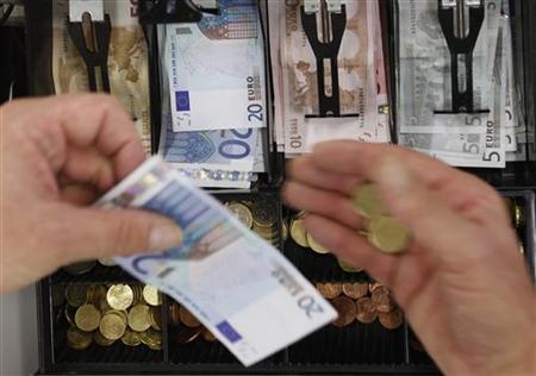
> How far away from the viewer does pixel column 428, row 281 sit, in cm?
Around 60.5 cm.
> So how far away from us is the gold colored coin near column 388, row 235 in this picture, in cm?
Around 61.7 cm.
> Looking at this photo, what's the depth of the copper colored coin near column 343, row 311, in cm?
Around 92.7 cm.
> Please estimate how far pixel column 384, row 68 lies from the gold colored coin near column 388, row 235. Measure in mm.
Around 263 mm.
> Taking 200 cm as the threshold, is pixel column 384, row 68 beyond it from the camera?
No.
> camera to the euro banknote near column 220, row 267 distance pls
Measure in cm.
Around 59.3 cm.
